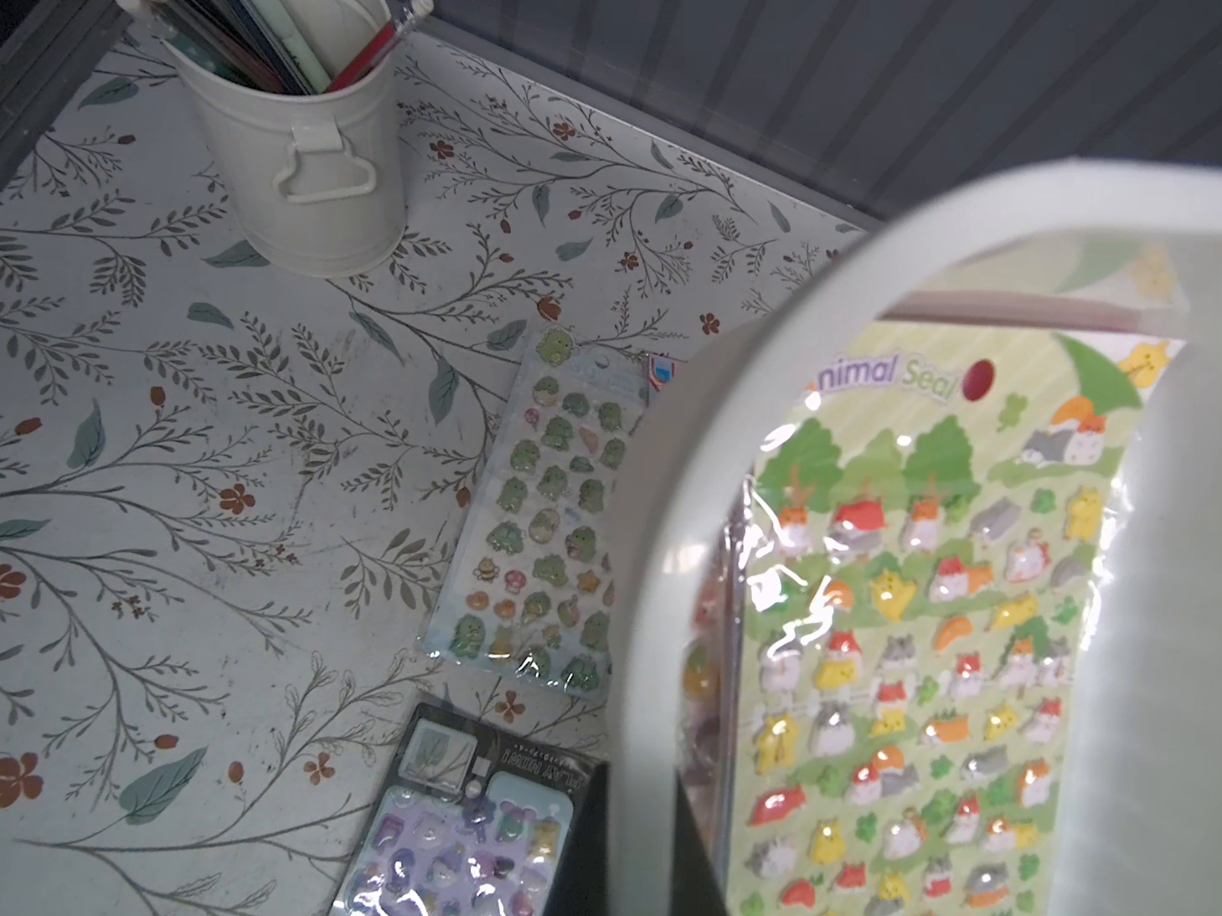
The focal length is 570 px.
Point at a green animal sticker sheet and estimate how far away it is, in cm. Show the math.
Position in the image: (528, 593)
Opposite edges: (512, 675), (606, 349)
Size in the image = √((606 − 512)² + (675 − 349)²) = 339 px
True size ≈ 19.5 cm
Distance from the camera = focal length × true size ÷ size in the image = 570 × 19.5 ÷ 339 = 32.8 cm
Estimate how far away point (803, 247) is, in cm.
45.9
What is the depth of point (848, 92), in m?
0.44
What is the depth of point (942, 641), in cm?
12.4
